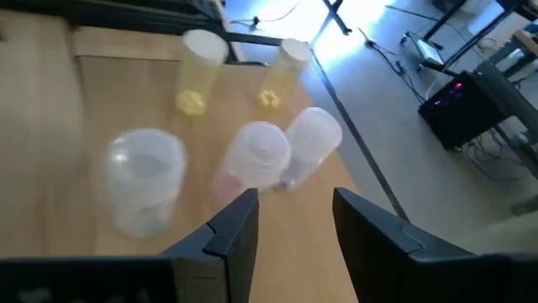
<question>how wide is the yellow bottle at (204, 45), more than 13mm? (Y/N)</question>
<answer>Y.</answer>
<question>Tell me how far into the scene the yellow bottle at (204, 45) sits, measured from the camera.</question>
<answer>6.7in.</answer>
